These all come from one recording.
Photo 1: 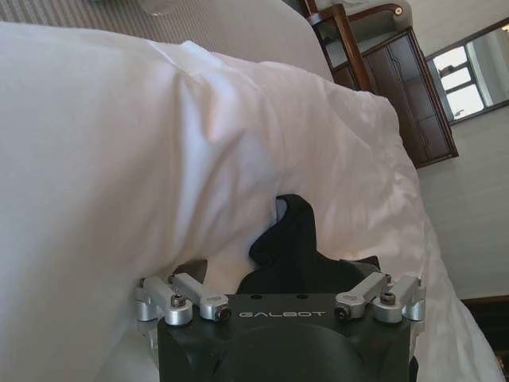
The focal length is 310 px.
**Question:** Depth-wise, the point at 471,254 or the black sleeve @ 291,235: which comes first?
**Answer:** black sleeve @ 291,235

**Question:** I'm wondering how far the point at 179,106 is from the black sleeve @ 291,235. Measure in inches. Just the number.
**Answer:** 5.8

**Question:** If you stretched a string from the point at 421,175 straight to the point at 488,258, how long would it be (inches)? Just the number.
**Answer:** 41.4

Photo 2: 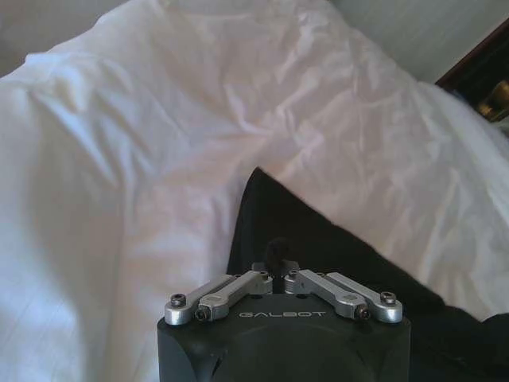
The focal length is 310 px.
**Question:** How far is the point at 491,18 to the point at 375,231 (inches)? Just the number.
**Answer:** 146.0

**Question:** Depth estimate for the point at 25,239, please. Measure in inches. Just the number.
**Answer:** 7.5

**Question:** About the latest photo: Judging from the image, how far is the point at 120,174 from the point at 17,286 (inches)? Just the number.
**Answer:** 5.4

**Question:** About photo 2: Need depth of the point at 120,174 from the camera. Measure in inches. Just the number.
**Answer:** 11.5

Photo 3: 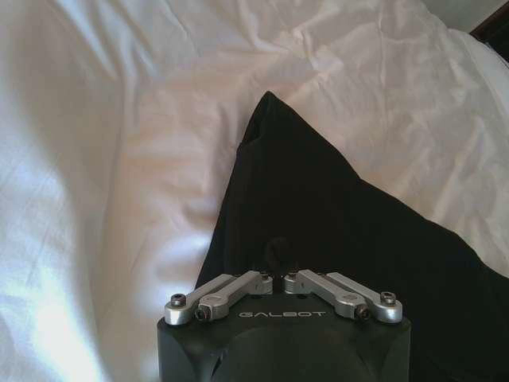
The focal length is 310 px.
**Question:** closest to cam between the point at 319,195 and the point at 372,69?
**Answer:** point at 319,195

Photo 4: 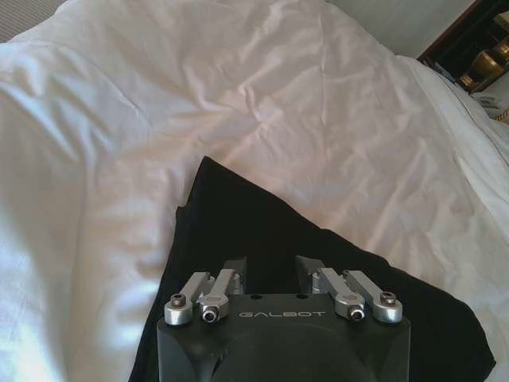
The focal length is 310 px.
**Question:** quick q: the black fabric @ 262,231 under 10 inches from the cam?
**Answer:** No.

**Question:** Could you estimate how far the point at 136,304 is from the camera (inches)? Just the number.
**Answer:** 11.0

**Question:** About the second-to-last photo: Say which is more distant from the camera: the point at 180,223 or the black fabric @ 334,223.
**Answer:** black fabric @ 334,223

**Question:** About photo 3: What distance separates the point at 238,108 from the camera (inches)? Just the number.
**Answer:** 13.0

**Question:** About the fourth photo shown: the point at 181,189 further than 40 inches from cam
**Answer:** No.

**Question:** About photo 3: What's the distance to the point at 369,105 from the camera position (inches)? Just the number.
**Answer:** 19.0

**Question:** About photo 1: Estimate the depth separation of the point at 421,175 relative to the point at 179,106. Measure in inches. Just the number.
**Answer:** 120.9

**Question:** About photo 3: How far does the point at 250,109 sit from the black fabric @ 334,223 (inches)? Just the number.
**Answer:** 5.9

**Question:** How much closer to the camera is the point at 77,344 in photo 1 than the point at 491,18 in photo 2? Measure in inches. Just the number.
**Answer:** 113.4

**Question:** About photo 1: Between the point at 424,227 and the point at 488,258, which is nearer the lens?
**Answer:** point at 424,227

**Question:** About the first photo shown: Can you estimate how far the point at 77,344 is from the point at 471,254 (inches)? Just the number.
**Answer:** 152.0

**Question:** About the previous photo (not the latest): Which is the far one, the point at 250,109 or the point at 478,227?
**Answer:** point at 478,227

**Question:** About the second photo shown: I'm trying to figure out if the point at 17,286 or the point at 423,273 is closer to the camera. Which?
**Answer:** point at 17,286

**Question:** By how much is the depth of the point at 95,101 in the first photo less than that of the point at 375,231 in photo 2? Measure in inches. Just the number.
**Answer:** 14.2

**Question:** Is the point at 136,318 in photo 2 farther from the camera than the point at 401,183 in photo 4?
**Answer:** No.

